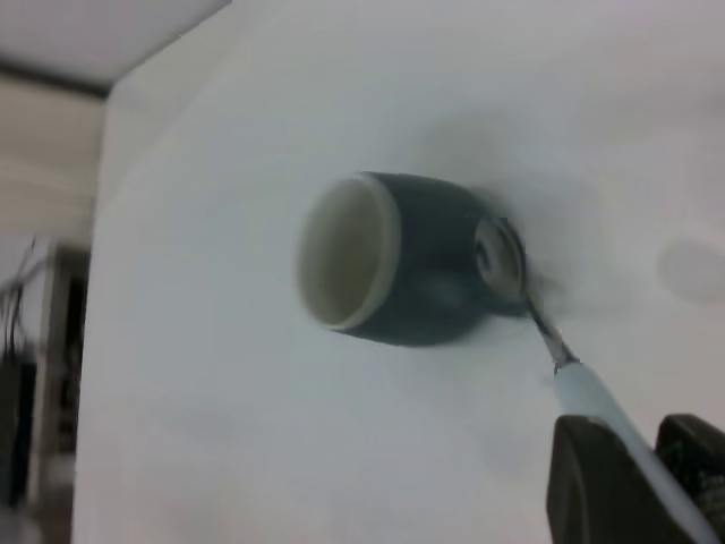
**How far off is pixel 363,169 from whoever took this picture?**
Approximately 0.460 metres.

**How far off is pixel 505,232 from whoever took this picture?**
Approximately 0.354 metres.

**How far off is pixel 161,513 from whoever took this picture?**
Approximately 0.642 metres.

**How far off is pixel 611,226 from whoever took this picture?**
Approximately 0.319 metres.

**How far off is pixel 412,164 from whoever took this picture?**
Approximately 0.424 metres.

**How far off is pixel 616,371 from whoever took this picture?**
Approximately 0.310 metres.

**Find the depth of pixel 398,201.**
Approximately 0.310 metres.

